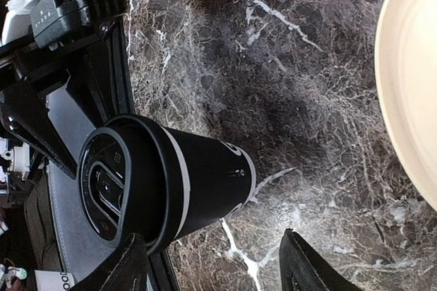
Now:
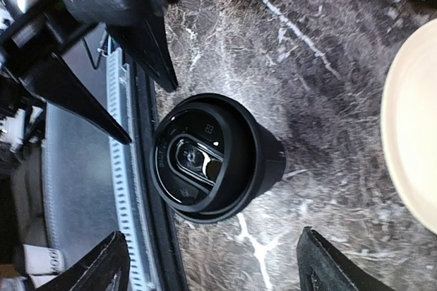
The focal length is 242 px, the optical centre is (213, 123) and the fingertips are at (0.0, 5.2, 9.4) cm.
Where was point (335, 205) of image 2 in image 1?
[335, 208]
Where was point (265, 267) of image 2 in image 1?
[260, 285]
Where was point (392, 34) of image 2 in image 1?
out of view
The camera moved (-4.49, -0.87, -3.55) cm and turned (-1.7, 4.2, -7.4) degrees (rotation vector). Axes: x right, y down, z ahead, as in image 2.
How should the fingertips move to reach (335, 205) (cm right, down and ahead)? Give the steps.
Match in image 1: (335, 208)
Lens distortion: too large to triangulate
Depth ≈ 19.9 cm
Right of the camera ≈ 11.5 cm
Down from the camera ≈ 7.7 cm
From the fingertips = (right, down, depth) − fingertips = (11.5, 7.7, 19.9) − (0.0, 5.2, 9.4) = (11.5, 2.5, 10.5) cm
Is that point where the fingertips would close? no
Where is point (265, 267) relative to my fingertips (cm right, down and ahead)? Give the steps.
Match in image 1: (260, 285)
Lens distortion: too large to triangulate
Depth ≈ 22.4 cm
Right of the camera ≈ 5.7 cm
Down from the camera ≈ 15.4 cm
From the fingertips = (right, down, depth) − fingertips = (5.7, 15.4, 22.4) − (0.0, 5.2, 9.4) = (5.7, 10.2, 13.0) cm
Is that point where the fingertips would close? no
